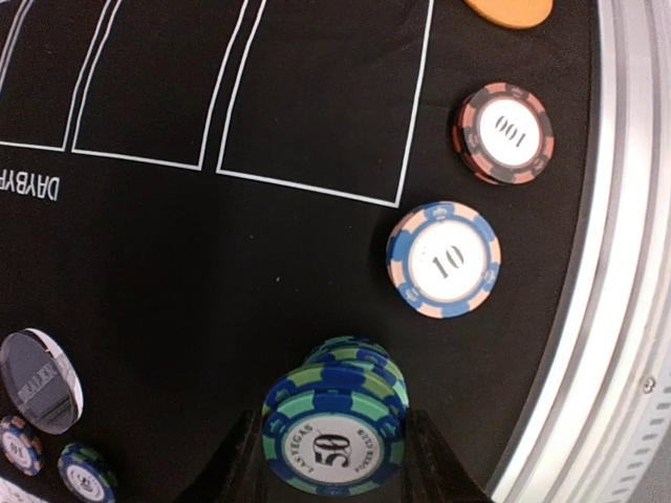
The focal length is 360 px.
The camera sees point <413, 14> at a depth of 12 cm.
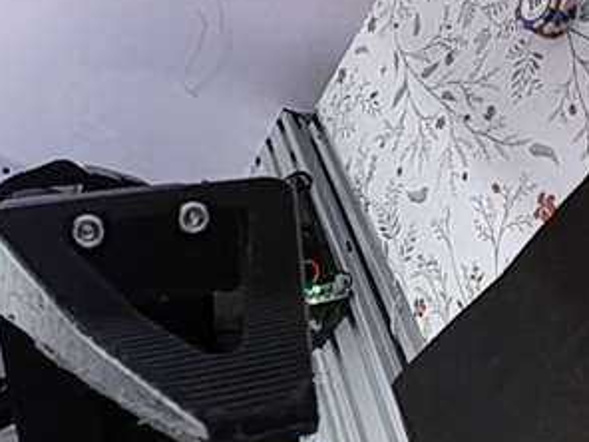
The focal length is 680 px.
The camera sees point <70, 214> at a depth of 13 cm.
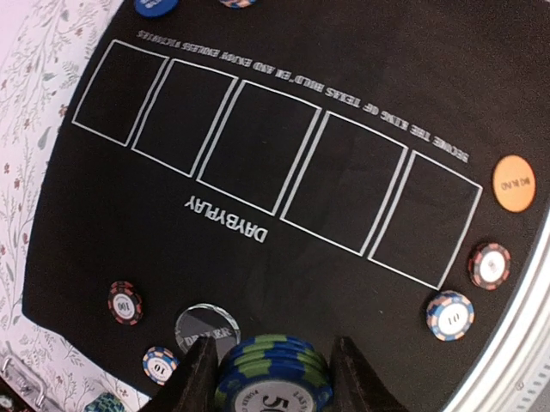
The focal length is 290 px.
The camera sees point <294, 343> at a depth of 9 cm.
